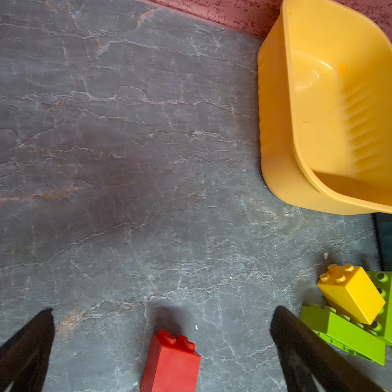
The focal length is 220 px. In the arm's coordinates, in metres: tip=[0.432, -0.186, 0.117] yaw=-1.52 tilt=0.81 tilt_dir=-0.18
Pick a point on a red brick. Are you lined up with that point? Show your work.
Red brick: pixel (171, 364)
Going straight down, the gripper lands at: (131, 296)
Error right in the image: about 0.026 m
Error up in the image: about -0.039 m
Image right, in the arm's axes = (cos(yaw), sin(yaw)) = (cos(-1.52), sin(-1.52)) = (0.051, -0.999)
Image up, in the arm's axes = (-sin(yaw), cos(yaw)) = (0.999, 0.051)
Move = error right * image right + error up * image up = 0.026 * (0.051, -0.999) + (-0.039) * (0.999, 0.051) = (-0.038, -0.028) m
Target = tip + move = (0.432, -0.186) + (-0.038, -0.028) = (0.394, -0.214) m
Distance to move = sqrt((-0.038)^2 + (-0.028)^2) = 0.047 m
Lined up (within 0.02 m)? 0.047 >= 0.02, so no
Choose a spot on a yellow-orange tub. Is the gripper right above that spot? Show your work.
Yellow-orange tub: pixel (327, 118)
Going straight down, the gripper lands at: (131, 296)
Error right in the image: about 0.262 m
Error up in the image: about 0.208 m
Image right, in the arm's axes = (cos(yaw), sin(yaw)) = (cos(-1.52), sin(-1.52)) = (0.051, -0.999)
Image up, in the arm's axes = (-sin(yaw), cos(yaw)) = (0.999, 0.051)
Move = error right * image right + error up * image up = 0.262 * (0.051, -0.999) + 0.208 * (0.999, 0.051) = (0.221, -0.251) m
Target = tip + move = (0.432, -0.186) + (0.221, -0.251) = (0.653, -0.437) m
Distance to move = sqrt(0.221^2 + (-0.251)^2) = 0.334 m
Lined up (within 0.02 m)? 0.334 >= 0.02, so no
